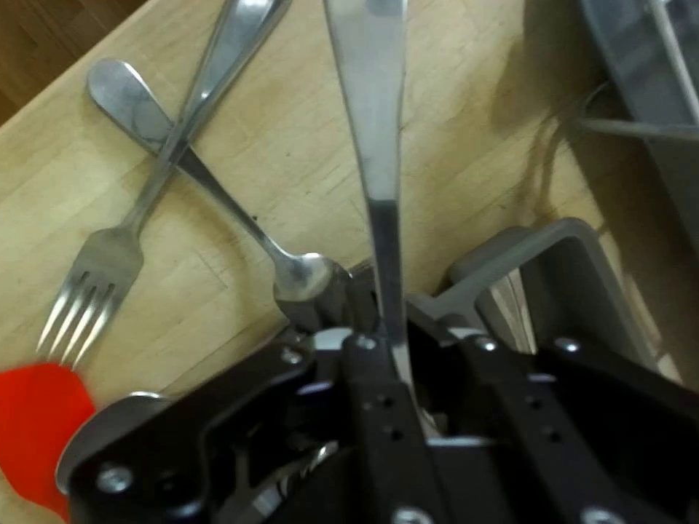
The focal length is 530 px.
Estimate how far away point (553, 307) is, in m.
0.271
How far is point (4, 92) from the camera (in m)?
1.034
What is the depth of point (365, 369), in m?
0.114
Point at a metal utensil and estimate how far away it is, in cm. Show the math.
Pixel: (123, 415)
Endpoints: (54, 476), (151, 392)
Span in pixels = √((151 − 54)² + (476 − 392)²) = 128 px
True span ≈ 5.8 cm
Depth = focal length × true span ÷ span in pixels = 530 × 5.8 ÷ 128 = 24.0 cm
